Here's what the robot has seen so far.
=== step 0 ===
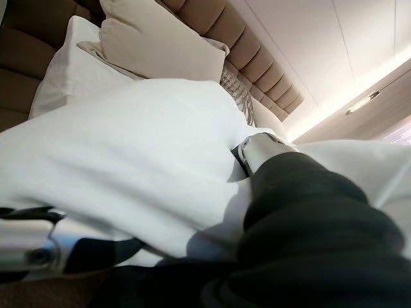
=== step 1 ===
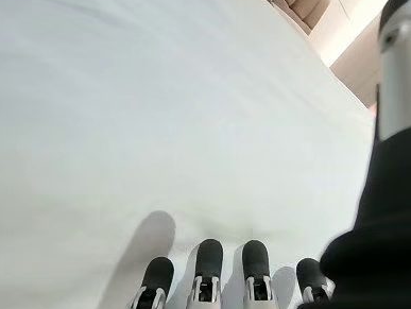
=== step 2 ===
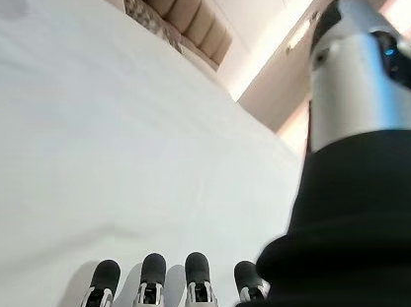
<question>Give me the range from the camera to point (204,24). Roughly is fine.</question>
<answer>Roughly 1.95 metres.</answer>
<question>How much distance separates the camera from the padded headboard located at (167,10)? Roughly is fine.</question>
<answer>Roughly 1.66 metres.</answer>
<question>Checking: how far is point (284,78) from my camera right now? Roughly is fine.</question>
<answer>Roughly 3.11 metres.</answer>
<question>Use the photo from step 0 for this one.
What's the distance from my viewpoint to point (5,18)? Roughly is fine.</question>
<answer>Roughly 0.74 metres.</answer>
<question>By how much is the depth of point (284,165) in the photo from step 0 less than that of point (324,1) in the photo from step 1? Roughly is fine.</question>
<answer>1.99 metres.</answer>
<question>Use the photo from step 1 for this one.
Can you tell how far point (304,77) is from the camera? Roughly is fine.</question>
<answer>Roughly 0.38 metres.</answer>
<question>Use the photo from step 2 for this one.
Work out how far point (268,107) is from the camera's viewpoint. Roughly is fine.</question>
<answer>Roughly 3.23 metres.</answer>
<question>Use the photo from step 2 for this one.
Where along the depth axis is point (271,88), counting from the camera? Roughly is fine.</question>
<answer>Roughly 3.17 metres.</answer>
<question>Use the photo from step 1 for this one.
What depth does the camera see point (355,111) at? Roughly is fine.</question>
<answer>Roughly 0.40 metres.</answer>
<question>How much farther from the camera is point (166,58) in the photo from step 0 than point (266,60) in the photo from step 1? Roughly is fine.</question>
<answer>0.50 metres.</answer>
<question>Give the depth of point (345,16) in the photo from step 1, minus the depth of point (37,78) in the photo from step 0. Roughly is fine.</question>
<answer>1.84 metres.</answer>
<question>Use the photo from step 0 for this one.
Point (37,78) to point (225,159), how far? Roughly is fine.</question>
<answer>Roughly 0.90 metres.</answer>
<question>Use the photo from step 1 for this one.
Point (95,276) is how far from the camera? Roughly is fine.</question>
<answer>Roughly 0.12 metres.</answer>
